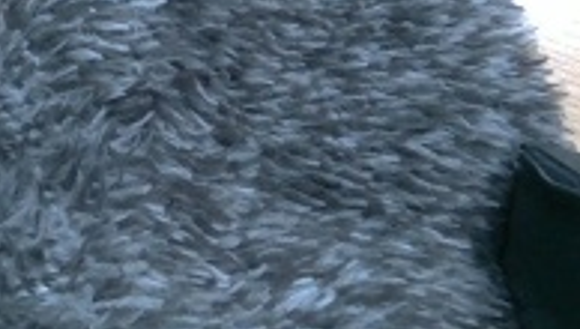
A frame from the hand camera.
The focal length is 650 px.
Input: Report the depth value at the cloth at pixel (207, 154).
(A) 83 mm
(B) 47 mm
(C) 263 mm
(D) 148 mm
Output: A
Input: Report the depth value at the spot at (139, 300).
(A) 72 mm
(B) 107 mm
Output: A
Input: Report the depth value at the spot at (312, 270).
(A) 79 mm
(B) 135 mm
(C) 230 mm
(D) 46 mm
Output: A
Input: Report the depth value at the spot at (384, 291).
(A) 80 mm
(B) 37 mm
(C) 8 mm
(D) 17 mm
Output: A
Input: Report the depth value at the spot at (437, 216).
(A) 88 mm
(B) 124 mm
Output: A
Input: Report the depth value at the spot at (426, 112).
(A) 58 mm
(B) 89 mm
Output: B
